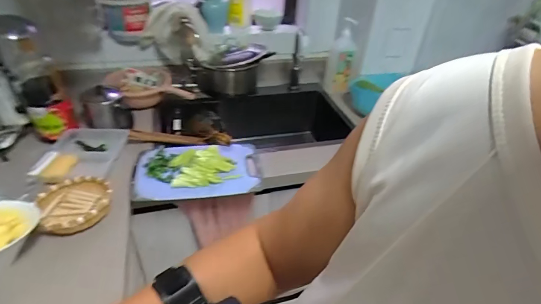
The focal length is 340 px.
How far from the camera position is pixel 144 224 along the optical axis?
90.5cm

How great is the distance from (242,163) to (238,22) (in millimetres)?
825

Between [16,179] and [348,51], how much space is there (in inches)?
44.87

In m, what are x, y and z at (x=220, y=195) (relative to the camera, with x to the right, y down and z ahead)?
(-0.127, 0.110, 0.851)

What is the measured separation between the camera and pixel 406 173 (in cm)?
21.1

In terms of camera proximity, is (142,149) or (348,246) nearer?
(348,246)

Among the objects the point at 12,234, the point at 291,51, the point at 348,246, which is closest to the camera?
the point at 348,246

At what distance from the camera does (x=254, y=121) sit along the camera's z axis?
1343 millimetres

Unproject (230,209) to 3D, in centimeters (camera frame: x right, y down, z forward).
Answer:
(-11.6, 16.7, 97.5)

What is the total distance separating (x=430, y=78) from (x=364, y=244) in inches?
4.61

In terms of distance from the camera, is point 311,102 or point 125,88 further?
point 311,102

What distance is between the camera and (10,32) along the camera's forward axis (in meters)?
0.880

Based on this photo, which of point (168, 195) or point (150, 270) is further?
point (150, 270)

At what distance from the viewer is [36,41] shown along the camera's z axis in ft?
3.001

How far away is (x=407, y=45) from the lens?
125.5 cm

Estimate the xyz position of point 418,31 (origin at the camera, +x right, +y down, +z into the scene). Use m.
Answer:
(0.543, -0.443, 1.230)

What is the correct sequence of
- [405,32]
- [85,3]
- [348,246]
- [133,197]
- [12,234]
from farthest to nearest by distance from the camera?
[405,32], [85,3], [133,197], [12,234], [348,246]

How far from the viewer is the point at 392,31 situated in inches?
46.67

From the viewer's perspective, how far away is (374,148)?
235mm

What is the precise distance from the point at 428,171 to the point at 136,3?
120.6cm

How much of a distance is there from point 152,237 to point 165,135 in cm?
31.1

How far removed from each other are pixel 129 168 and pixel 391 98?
0.835 m

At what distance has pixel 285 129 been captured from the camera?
1.430m
